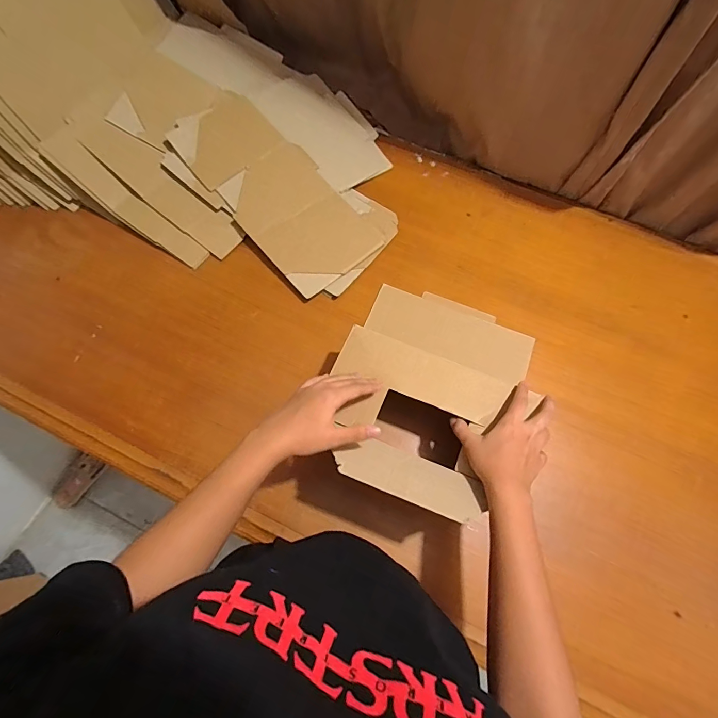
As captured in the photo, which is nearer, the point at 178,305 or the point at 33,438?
the point at 178,305

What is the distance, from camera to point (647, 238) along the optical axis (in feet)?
2.436

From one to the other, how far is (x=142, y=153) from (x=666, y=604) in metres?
1.043

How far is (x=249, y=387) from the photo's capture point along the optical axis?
0.613m

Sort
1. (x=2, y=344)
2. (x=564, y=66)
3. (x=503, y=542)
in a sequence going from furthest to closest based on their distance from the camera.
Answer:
(x=2, y=344)
(x=564, y=66)
(x=503, y=542)

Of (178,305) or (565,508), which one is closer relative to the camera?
(565,508)

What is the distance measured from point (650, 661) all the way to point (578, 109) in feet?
2.501

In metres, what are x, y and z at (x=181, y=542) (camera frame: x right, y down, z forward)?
(-0.160, 0.165, 0.361)

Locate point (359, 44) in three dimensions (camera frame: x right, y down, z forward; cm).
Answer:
(0.2, -62.5, 79.8)

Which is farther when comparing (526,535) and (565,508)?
(565,508)

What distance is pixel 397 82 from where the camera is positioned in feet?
2.685

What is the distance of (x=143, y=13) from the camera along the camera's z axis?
28.36 inches

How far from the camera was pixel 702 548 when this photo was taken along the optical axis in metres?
0.542

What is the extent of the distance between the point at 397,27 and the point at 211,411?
0.740 m

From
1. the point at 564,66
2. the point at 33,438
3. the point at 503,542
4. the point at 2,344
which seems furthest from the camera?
the point at 33,438

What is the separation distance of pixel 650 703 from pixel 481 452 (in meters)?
0.380

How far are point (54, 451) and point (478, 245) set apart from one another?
1.274m

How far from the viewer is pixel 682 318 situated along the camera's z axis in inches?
26.58

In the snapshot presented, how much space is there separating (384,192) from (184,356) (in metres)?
0.461

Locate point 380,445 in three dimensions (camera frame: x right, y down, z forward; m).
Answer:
(0.027, 0.106, 0.489)

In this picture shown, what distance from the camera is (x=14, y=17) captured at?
0.597 meters

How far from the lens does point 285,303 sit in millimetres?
661

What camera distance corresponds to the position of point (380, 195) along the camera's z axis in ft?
2.452
